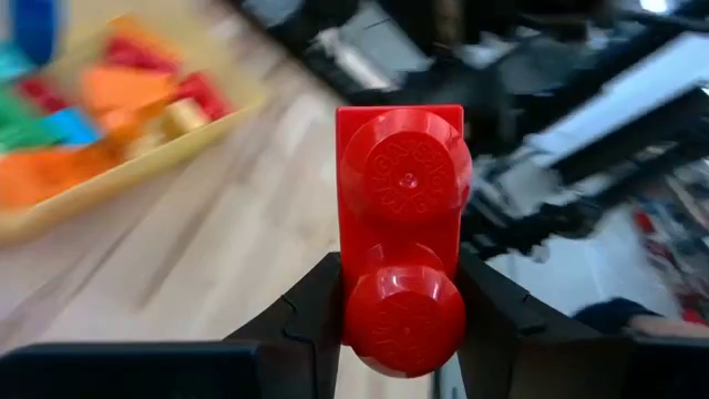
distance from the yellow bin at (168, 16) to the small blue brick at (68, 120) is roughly 0.175 m
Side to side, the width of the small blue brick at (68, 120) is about 0.021 m.
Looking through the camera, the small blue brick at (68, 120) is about 0.269 m away.
